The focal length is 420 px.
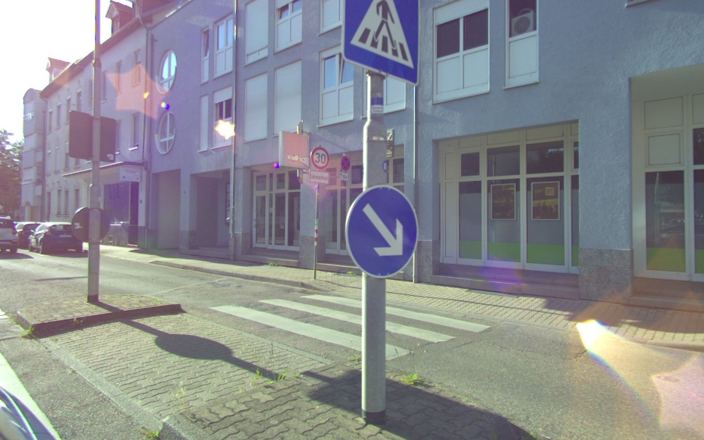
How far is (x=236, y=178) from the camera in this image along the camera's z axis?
1556 cm

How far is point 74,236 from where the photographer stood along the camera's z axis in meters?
28.3

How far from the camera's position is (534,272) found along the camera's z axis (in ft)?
32.5

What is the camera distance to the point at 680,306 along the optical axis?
8.33 meters

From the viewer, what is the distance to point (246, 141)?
1537cm

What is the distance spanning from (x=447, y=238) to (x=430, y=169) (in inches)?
85.5

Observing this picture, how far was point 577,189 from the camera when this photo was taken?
931cm

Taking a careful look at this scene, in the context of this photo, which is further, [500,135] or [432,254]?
[432,254]

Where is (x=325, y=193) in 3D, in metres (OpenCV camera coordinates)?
(-0.69, -0.67, 10.89)

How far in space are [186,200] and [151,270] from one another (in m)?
4.78

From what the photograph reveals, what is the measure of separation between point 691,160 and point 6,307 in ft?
55.5

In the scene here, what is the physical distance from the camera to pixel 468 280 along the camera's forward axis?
11.0 meters

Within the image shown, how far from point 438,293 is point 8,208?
266ft

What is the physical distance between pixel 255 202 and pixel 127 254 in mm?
9291

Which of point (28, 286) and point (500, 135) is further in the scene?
point (28, 286)

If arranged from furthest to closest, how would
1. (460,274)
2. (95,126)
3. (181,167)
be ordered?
(95,126) → (181,167) → (460,274)

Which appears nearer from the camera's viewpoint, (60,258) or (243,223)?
(243,223)

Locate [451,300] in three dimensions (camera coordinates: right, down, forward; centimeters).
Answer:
(233, 184, 997)

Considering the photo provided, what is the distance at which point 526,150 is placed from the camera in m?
8.51

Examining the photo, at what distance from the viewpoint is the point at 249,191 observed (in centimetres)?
1555

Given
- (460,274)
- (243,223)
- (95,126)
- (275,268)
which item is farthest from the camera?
(95,126)

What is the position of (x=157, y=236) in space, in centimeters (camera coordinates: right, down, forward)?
(-964, 80, 2112)

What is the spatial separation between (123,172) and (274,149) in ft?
42.7
